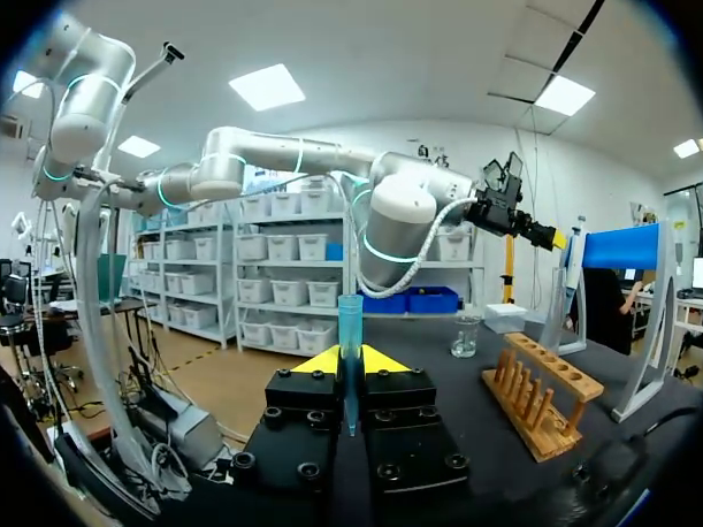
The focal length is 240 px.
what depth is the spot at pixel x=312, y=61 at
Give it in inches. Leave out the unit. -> 60.3
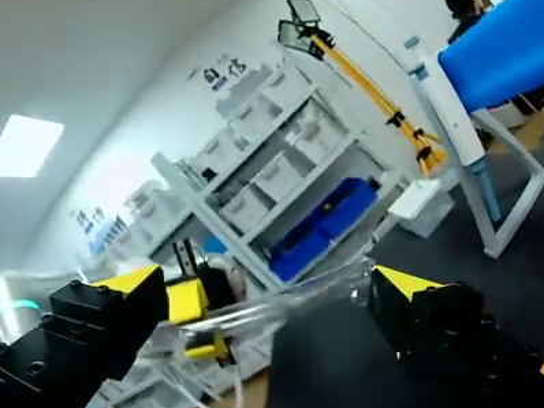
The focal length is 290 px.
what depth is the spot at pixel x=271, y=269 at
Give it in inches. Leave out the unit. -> 74.1
